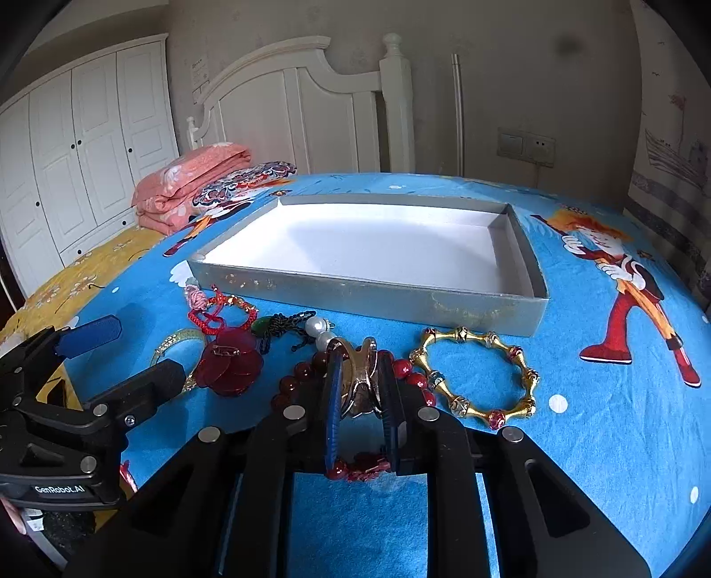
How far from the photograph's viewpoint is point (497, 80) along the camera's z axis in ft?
1.704

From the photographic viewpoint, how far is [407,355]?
0.158 m

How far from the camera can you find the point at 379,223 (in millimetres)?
301

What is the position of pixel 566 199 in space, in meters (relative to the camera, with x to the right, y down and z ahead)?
(0.393, -0.177, 0.383)

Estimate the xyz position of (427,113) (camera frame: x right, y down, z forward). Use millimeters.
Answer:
(218, -562, 701)

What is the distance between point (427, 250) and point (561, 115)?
701 millimetres

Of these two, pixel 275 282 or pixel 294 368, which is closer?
pixel 294 368

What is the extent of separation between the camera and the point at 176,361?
168mm

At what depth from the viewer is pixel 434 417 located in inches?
2.90

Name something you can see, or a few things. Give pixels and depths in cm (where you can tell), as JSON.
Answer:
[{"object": "gold flower clip", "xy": [361, 378], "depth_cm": 11.6}, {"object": "red bead bracelet", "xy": [302, 378]}, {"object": "gold bamboo bracelet", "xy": [478, 378]}]

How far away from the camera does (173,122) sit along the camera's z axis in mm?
1542

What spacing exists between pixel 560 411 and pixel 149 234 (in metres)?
1.523

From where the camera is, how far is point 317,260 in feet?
0.830

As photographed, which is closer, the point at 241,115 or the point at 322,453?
the point at 322,453

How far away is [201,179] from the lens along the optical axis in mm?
986

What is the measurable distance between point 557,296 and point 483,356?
0.101 metres

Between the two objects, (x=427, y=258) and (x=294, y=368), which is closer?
(x=294, y=368)

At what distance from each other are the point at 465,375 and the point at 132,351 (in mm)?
262
